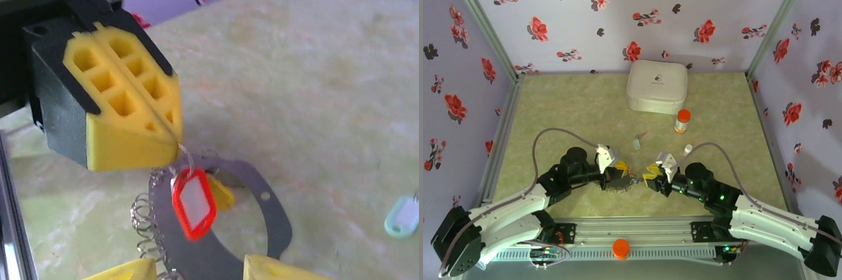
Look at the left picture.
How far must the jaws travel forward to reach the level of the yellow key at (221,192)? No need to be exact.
21 centimeters
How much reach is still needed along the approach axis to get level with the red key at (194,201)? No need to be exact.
5 centimeters
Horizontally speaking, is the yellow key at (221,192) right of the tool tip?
yes
